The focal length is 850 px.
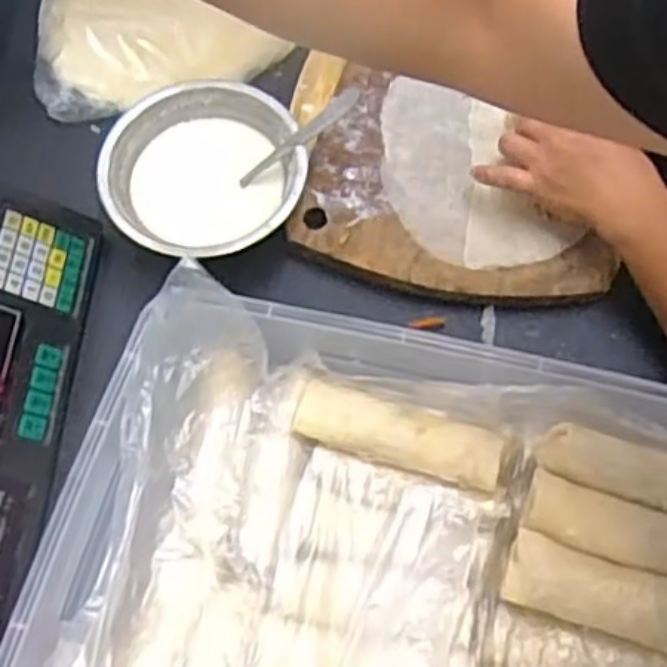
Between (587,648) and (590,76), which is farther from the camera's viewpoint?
(587,648)

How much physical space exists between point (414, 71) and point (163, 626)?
33.0 cm

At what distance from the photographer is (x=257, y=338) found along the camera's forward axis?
20.96 inches

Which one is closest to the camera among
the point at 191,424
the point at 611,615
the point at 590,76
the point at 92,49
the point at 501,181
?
the point at 590,76

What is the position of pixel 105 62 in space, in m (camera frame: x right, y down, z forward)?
(-0.194, -0.232, 0.704)

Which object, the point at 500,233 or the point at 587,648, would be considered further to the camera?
the point at 500,233

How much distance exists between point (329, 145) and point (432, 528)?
321 mm

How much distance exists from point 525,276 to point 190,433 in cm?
27.4

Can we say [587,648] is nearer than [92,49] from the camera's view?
Yes

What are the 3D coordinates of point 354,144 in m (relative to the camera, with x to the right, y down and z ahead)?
(0.018, -0.159, 0.690)

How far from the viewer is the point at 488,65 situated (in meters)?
0.351

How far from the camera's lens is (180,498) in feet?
1.732

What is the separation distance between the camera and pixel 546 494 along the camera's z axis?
0.504 m

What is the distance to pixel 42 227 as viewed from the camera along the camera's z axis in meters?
0.626

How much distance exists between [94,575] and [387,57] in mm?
320

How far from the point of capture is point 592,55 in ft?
0.975

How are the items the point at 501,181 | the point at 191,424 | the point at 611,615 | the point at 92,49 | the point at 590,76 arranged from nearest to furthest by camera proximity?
the point at 590,76 < the point at 611,615 < the point at 191,424 < the point at 501,181 < the point at 92,49

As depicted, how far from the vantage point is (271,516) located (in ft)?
1.736

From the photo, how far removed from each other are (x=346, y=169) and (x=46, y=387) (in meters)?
0.273

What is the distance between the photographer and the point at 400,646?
0.489 meters

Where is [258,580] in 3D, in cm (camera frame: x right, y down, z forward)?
(-4.0, 13.1, 51.3)

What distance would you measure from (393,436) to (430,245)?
0.614 feet

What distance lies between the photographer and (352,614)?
523 mm
